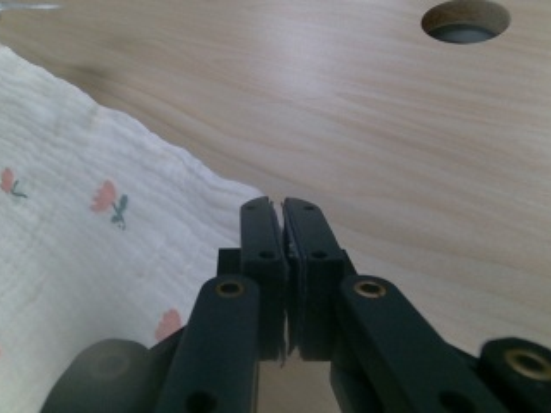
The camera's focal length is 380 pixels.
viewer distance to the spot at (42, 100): 19.6 centimeters.
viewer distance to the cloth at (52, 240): 18.5 centimeters.
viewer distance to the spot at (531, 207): 16.4 centimeters.
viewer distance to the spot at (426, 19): 25.3 centimeters.
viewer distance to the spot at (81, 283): 17.1 centimeters.
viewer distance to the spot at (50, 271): 17.8 centimeters.
